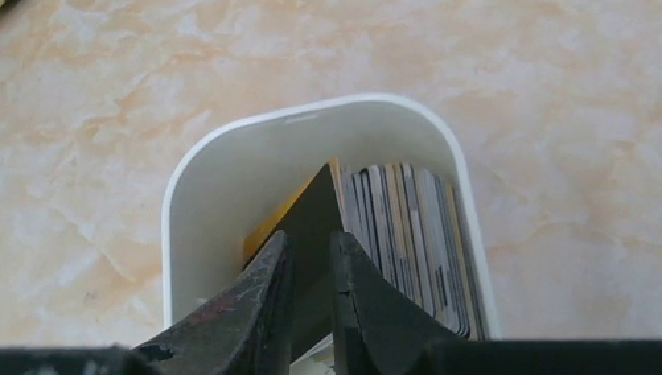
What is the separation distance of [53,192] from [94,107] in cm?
5.3

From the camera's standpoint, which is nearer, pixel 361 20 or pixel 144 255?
pixel 144 255

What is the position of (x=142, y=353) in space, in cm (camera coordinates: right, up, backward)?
(-2.5, -2.2, -7.5)

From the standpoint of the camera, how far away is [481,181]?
0.259 metres

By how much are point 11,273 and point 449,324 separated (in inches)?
9.35

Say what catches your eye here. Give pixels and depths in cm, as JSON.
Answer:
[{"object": "dark credit card", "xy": [313, 207], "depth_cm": 20.2}, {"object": "white tray", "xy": [297, 115], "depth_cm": 20.1}]

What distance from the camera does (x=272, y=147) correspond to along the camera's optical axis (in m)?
0.210

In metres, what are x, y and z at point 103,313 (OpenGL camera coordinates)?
(-0.110, -0.061, -0.278)

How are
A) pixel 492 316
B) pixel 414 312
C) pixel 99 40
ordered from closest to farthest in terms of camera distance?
pixel 414 312 → pixel 492 316 → pixel 99 40

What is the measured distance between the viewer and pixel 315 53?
0.998 ft

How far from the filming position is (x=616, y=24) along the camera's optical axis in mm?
271

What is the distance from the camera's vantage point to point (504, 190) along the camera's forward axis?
0.255 metres

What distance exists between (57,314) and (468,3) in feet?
0.858

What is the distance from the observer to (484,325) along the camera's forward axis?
6.64 inches

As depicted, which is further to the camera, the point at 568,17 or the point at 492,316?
the point at 568,17

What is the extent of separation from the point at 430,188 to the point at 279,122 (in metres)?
0.058

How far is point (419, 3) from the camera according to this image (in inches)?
11.84

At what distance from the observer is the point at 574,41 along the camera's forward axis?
0.896ft
